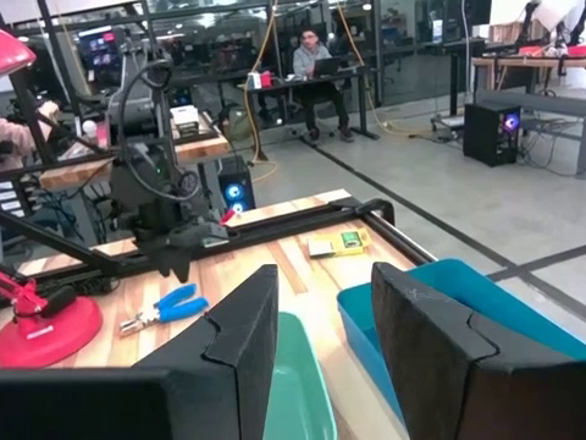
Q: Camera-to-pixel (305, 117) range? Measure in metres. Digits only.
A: 4.64
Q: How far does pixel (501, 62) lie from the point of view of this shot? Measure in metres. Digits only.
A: 3.27
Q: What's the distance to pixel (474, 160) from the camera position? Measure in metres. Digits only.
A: 3.61
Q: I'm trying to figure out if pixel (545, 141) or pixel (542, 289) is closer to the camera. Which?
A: pixel (542, 289)
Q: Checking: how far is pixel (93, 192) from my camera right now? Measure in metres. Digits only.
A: 1.82
